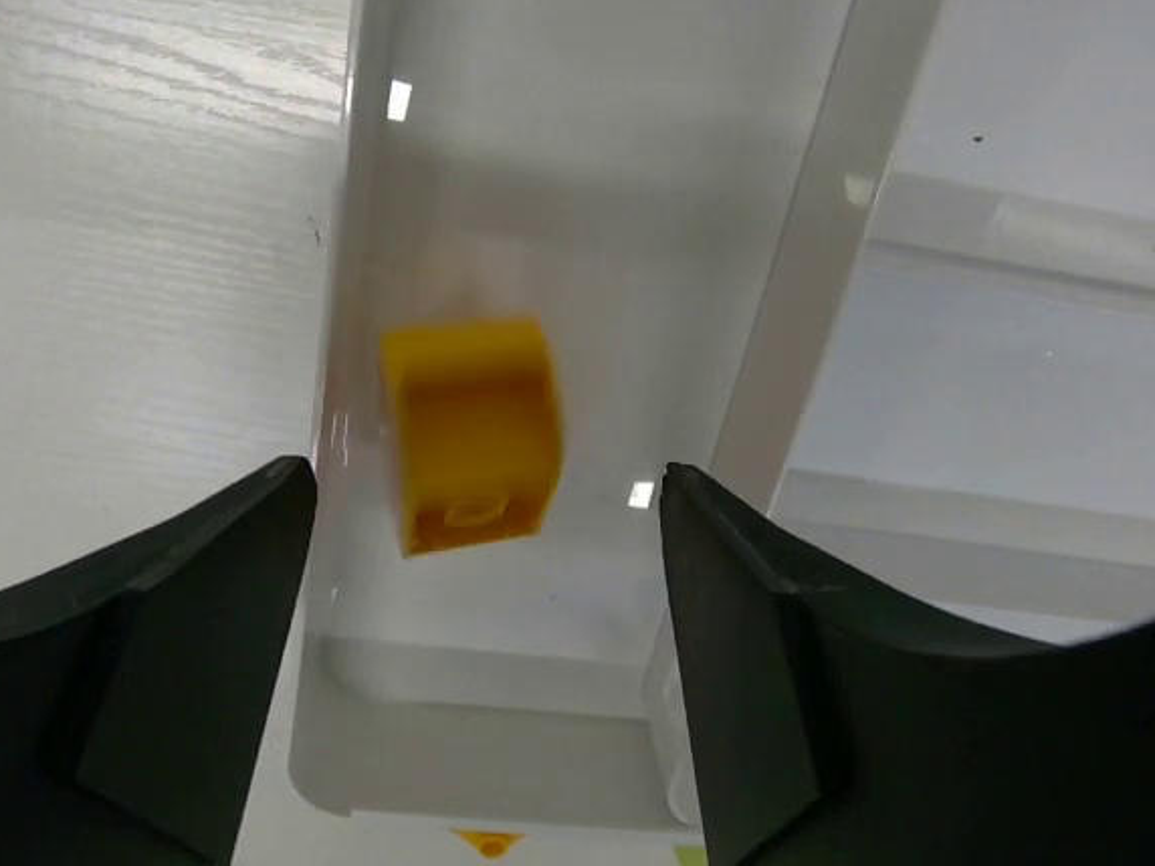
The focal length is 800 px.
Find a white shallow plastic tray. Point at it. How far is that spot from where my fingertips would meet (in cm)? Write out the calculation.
Where the fingertips would meet: pixel (476, 477), depth ≈ 14.9 cm
White shallow plastic tray: pixel (610, 138), depth ≈ 18.2 cm
Forward = object depth - fingertip depth = 18.2 - 14.9 = 3.3 cm
Right of the fingertips ≈ 3.0 cm
Down from the fingertips ≈ -7.4 cm
Distance = √(forward² + right² + down²) = √(3.3² + 3.0² + (-7.4)²) = 8.6 cm
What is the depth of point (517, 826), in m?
0.214
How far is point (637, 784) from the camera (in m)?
0.232
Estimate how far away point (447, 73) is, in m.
0.176
